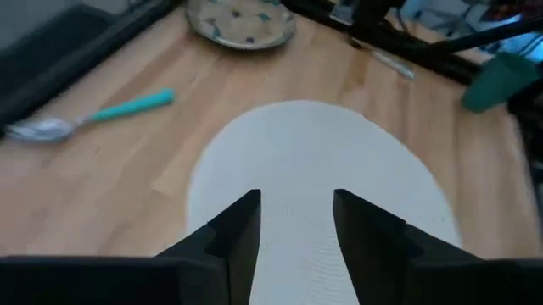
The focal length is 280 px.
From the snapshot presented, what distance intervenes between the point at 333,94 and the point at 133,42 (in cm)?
35.2

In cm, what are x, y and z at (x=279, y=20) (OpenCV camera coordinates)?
(1.2, -28.6, 58.2)

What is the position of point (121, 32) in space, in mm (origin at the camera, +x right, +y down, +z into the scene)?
(-252, -203, 450)

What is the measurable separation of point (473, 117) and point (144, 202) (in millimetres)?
613

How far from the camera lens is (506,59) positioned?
1.728 feet

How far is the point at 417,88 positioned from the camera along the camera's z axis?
56.1cm

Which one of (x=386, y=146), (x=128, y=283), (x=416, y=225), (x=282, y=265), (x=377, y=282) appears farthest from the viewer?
(x=386, y=146)

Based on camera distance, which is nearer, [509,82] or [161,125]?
[161,125]

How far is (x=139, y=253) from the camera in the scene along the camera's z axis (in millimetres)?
288

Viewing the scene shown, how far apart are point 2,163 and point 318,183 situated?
1.231 ft

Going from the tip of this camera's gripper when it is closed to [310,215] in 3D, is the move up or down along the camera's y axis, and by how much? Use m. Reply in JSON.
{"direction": "down", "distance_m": 0.058}

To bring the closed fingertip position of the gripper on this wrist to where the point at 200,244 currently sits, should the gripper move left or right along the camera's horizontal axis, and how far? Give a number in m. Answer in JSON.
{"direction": "left", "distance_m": 0.027}

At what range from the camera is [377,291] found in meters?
0.073

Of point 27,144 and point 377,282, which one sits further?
point 27,144

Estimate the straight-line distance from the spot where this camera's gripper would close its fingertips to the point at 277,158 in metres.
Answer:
0.280

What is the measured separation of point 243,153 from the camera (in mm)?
381

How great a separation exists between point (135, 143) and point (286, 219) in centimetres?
21.8

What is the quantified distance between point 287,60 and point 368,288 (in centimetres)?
49.0

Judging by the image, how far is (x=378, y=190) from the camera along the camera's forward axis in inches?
15.44

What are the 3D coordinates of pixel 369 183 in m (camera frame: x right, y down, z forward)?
(0.138, 0.041, 0.395)

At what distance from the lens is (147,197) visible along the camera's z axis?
1.055ft

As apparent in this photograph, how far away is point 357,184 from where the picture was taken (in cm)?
38.9

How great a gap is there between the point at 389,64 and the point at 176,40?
0.432 metres

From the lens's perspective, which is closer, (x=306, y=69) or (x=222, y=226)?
(x=222, y=226)

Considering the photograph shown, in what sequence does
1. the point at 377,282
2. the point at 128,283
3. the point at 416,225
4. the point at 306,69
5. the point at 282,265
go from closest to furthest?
1. the point at 128,283
2. the point at 377,282
3. the point at 282,265
4. the point at 416,225
5. the point at 306,69

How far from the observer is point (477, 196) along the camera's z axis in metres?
0.433

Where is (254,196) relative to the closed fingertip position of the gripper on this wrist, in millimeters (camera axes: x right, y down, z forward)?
(-17, -4, -12)
